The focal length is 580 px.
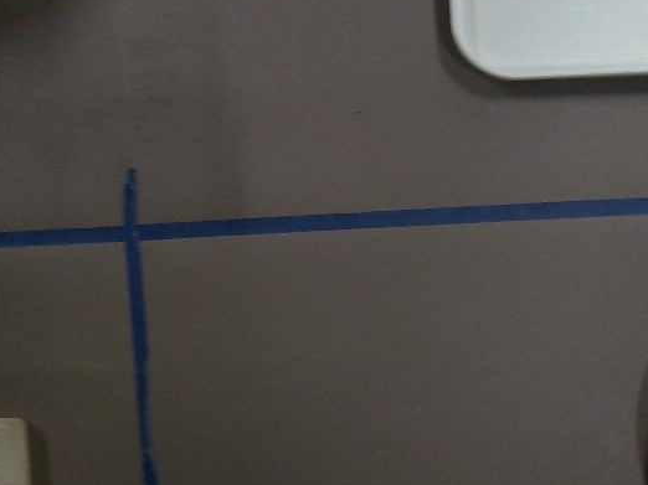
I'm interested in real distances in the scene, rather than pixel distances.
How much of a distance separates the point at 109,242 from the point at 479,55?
248 millimetres

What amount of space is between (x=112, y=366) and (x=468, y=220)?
23.1 cm

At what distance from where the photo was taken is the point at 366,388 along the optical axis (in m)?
0.34

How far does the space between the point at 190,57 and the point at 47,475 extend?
270 millimetres

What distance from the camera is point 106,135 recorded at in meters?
0.35

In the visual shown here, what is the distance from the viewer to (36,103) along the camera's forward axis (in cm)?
35.3

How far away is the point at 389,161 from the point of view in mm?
342

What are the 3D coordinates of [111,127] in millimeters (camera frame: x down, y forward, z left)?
(-71, 350, 131)

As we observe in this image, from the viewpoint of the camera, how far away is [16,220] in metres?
0.35

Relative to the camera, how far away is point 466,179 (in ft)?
1.11

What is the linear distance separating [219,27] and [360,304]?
0.616ft

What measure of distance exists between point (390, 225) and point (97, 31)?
0.22 metres

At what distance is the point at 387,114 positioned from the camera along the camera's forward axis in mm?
342

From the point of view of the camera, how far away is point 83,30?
0.35m

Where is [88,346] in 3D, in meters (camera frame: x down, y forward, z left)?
(0.064, 0.352, 0.144)

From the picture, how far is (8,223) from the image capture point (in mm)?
354

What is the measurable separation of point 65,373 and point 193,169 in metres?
0.15

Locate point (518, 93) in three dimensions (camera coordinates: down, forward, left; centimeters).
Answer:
(-8.7, 33.8, -11.4)
